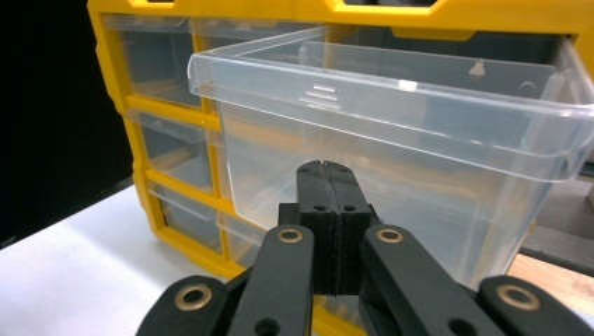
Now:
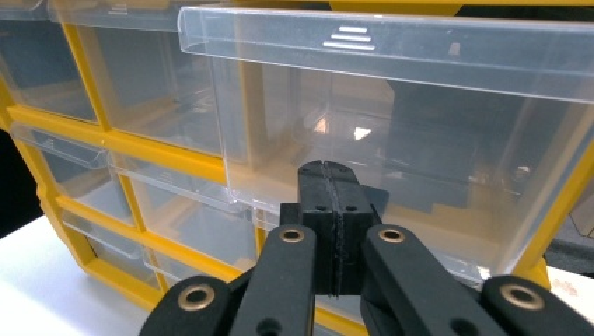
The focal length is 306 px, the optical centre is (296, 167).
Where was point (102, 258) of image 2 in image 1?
[171, 226]
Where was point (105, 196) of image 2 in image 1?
[191, 168]
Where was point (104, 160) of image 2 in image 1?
[201, 136]
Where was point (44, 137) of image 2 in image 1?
[153, 119]
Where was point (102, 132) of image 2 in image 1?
[203, 114]
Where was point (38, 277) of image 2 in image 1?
[118, 238]
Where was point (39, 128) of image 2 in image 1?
[150, 111]
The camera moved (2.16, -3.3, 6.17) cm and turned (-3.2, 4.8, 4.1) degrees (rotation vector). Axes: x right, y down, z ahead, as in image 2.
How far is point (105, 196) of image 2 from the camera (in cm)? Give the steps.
Match in image 1: (191, 168)
Lens distortion: small
With the camera's turn undone = (191, 168) rotated by (3.2, -4.8, -4.1) degrees = (161, 159)
Shift in x = 161 - 105 = 56 px
Pixels from centre = 161 - 296 = -135 px
Depth = (focal length * move right - pixels from centre * move ahead) / shift = (306 * 2.16 - (-135) * 6.17) / 56 = (660.96 - (-832.95)) / 56 = 1493.91 / 56 = 26.7 cm
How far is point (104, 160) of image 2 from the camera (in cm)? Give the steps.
Match in image 1: (201, 136)
Lens distortion: small
With the camera's turn undone = (201, 136) rotated by (3.2, -4.8, -4.1) degrees = (169, 125)
Shift in x = 169 - 104 = 65 px
Pixels from centre = 169 - 296 = -127 px
Depth = (focal length * move right - pixels from centre * move ahead) / shift = (306 * 2.16 - (-127) * 6.17) / 65 = (660.96 - (-783.59)) / 65 = 1444.55 / 65 = 22.2 cm
